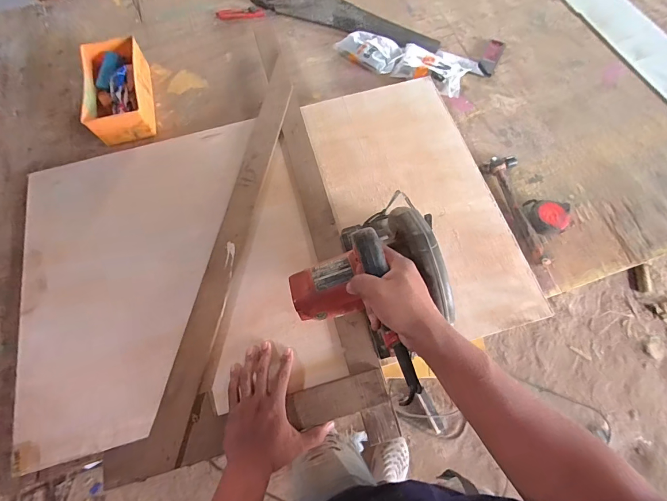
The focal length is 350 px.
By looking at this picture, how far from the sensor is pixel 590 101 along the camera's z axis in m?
0.830

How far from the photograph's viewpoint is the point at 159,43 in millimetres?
935

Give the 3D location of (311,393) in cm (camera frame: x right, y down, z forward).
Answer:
(-3.6, 22.9, 55.7)

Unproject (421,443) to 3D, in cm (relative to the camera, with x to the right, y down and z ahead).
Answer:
(33.5, 72.9, 131.4)

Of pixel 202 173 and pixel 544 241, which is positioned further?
pixel 202 173

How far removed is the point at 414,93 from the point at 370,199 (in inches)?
11.44

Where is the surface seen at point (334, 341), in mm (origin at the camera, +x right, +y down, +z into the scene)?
(1, 155, 594)

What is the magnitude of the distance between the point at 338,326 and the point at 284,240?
0.628ft

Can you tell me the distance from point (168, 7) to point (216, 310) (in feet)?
3.003

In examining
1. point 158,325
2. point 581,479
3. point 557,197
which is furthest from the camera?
point 557,197

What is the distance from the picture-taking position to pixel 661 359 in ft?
4.677

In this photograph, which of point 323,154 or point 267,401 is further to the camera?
point 323,154

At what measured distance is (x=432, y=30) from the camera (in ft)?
3.098

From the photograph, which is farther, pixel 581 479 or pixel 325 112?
pixel 325 112

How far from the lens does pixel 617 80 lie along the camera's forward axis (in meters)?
0.837

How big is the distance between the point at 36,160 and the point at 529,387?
5.701ft

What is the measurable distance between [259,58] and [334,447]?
0.915 metres

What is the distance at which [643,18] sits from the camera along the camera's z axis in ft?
3.041

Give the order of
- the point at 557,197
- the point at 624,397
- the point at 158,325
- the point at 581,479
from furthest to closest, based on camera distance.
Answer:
the point at 624,397 → the point at 557,197 → the point at 158,325 → the point at 581,479

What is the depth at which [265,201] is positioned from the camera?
2.267 feet

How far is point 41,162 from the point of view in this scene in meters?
0.805

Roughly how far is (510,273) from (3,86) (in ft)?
4.211

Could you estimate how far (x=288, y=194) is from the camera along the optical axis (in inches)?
27.84
